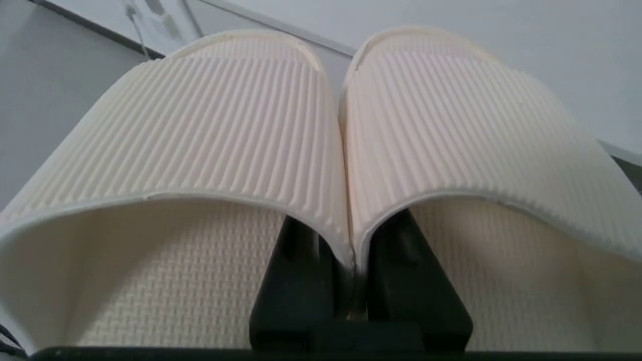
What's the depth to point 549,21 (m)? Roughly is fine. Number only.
0.31

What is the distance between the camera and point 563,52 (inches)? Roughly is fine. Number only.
11

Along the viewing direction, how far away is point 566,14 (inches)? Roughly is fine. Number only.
12

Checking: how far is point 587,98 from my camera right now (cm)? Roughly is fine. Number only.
27

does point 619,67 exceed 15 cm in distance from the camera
yep

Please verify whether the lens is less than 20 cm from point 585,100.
nope

